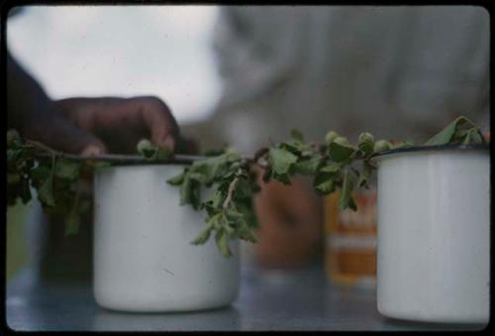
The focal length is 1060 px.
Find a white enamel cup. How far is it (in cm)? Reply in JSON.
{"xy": [435, 235], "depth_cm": 54.2}
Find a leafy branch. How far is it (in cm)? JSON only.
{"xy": [213, 175], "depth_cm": 60.7}
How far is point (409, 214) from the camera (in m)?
0.55
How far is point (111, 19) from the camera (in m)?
0.63
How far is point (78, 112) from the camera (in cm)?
64.1
